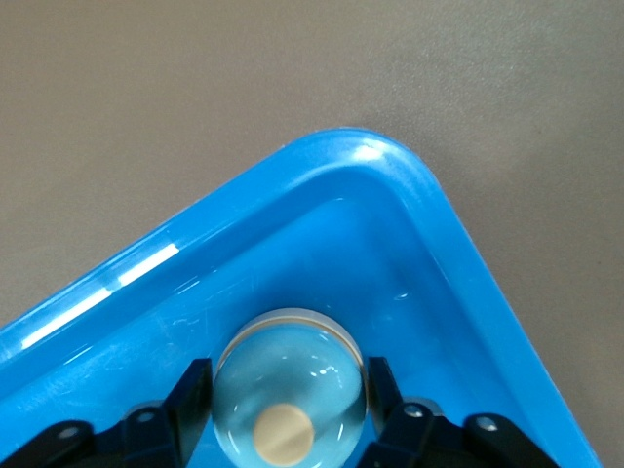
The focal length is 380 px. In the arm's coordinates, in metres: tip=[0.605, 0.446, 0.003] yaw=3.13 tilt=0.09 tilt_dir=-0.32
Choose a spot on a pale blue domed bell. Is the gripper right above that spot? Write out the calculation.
Pale blue domed bell: pixel (290, 376)
Going straight down, the gripper lands at: (289, 372)
Offset right in the image ~ 0.006 m
Offset up in the image ~ 0.016 m
Image right, in the arm's axes = (cos(yaw), sin(yaw)) = (cos(3.13), sin(3.13)) = (-1.000, 0.012)
Image up, in the arm's axes = (-sin(yaw), cos(yaw)) = (-0.012, -1.000)
Move = offset right * image right + offset up * image up = 0.006 * (-1.000, 0.012) + 0.016 * (-0.012, -1.000) = (-0.006, -0.016) m
New position = tip + move = (0.605, 0.446) + (-0.006, -0.016) = (0.599, 0.430) m
Length of the move = sqrt((-0.006)**2 + (-0.016)**2) = 0.017 m
Lined up (within 0.02 m)? 0.017 < 0.02, so yes
